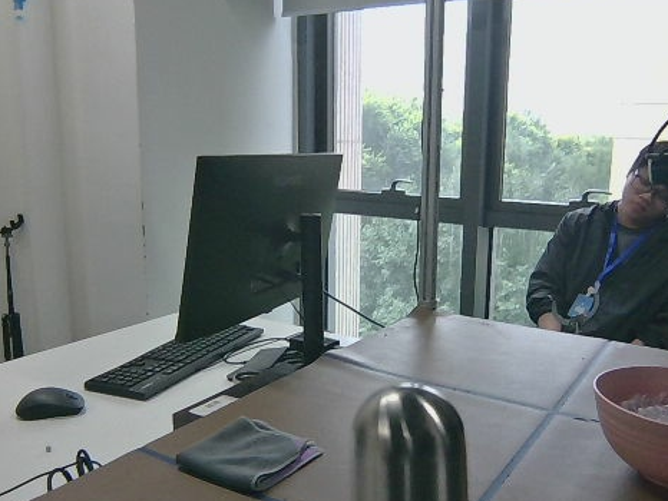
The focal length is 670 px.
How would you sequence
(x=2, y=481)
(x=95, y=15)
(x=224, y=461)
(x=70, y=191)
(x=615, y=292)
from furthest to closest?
(x=70, y=191) > (x=95, y=15) > (x=615, y=292) > (x=2, y=481) > (x=224, y=461)

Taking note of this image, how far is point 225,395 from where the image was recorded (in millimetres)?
1090

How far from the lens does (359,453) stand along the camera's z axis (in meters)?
0.133

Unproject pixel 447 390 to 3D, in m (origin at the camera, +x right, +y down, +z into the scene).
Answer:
(0.176, 0.216, 1.019)

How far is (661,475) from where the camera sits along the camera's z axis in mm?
697

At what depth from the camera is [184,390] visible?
1285 millimetres

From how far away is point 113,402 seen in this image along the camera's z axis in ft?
4.011

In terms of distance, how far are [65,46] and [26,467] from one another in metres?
1.922

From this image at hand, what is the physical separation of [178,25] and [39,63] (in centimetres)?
51.5

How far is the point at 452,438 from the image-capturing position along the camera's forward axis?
127mm

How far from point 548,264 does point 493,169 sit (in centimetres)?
67.3

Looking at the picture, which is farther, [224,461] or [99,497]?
[224,461]

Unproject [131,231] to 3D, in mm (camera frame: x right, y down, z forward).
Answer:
(-745, -71, 2494)

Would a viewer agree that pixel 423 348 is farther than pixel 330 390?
Yes

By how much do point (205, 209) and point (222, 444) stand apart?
0.424 meters

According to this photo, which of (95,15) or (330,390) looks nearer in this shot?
(330,390)

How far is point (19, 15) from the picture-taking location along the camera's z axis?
2406mm

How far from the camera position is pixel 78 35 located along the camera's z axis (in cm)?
245.5

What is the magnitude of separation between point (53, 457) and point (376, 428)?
102.5 centimetres

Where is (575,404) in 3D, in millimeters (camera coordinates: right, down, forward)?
(357, 228, 967)

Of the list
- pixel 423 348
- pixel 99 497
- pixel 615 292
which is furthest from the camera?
pixel 615 292

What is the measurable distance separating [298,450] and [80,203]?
206.5 cm

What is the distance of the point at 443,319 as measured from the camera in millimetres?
1412
